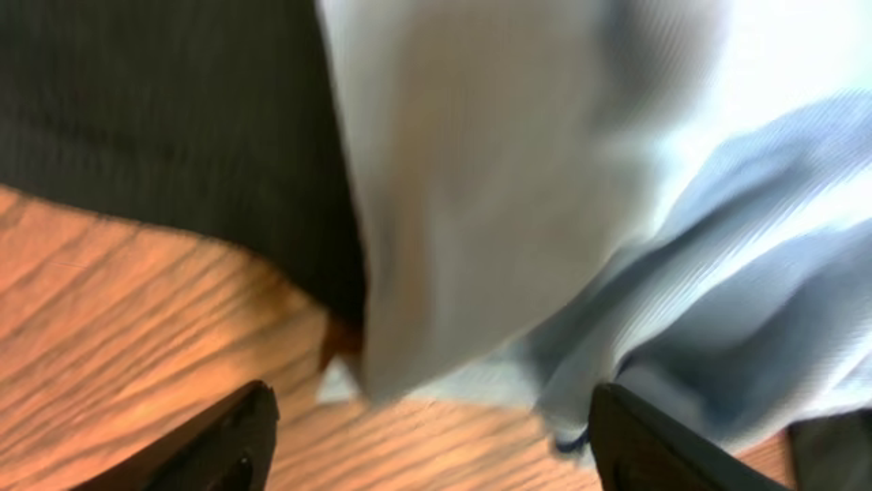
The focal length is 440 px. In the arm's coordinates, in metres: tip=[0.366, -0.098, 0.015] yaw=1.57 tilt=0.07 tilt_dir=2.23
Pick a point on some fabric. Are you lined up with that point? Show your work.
Fabric: pixel (609, 149)
Spot straight below the gripper: (428, 371)
Error right in the picture: about 0.036 m
Error up in the picture: about 0.052 m
Picture right, in the arm's axes = (cos(yaw), sin(yaw)) = (cos(1.57), sin(1.57)) = (0.001, 1.000)
Picture up, in the arm's axes = (-sin(yaw), cos(yaw)) = (-1.000, 0.001)
Move = error right * picture right + error up * picture up = 0.036 * (0.001, 1.000) + 0.052 * (-1.000, 0.001) = (-0.052, 0.036) m
Goal = tip + move = (0.366, -0.098) + (-0.052, 0.036) = (0.314, -0.062) m
Length of the move = sqrt((-0.052)^2 + 0.036^2) = 0.063 m
Lined up (within 0.02 m)? 0.063 >= 0.02, so no
